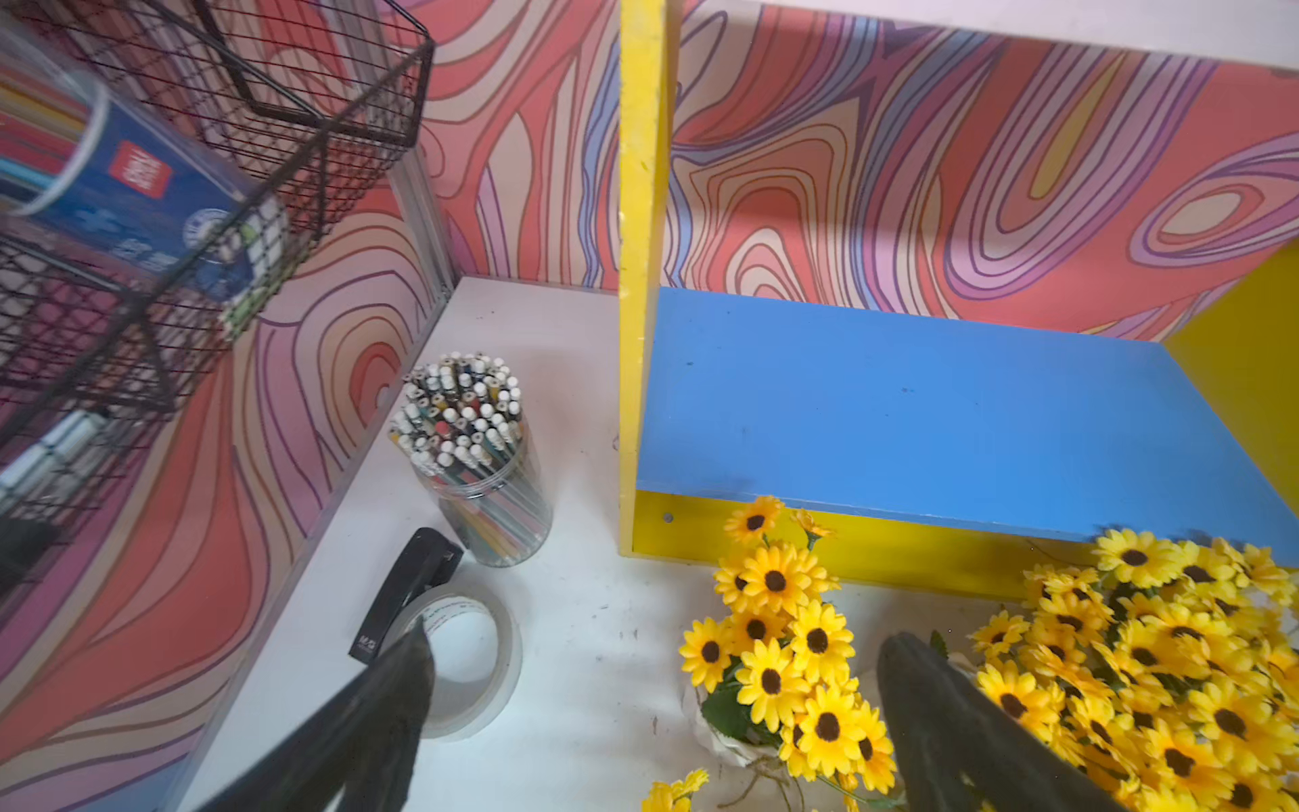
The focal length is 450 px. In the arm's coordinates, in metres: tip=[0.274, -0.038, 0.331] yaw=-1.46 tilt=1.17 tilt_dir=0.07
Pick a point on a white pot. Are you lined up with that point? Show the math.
White pot: at (733, 749)
Where the gripper would land if it went straight down: (611, 765)
Offset right in the image ≈ 0.076 m
Offset up in the image ≈ 0.004 m
Image right, in the arm's axes = (cos(yaw), sin(yaw)) = (cos(-1.46), sin(-1.46)) = (0.111, -0.994)
Image up, in the arm's axes = (-sin(yaw), cos(yaw)) = (0.994, 0.111)
Move = offset right × image right + offset up × image up = 0.076 × (0.111, -0.994) + 0.004 × (0.994, 0.111) = (0.012, -0.075) m
New position = tip + move = (0.274, -0.038) + (0.012, -0.075) = (0.286, -0.113) m
Distance to move = √(0.012² + (-0.075)²) = 0.076 m
Lined up (within 0.02 m)? 0.076 ≥ 0.02, so no
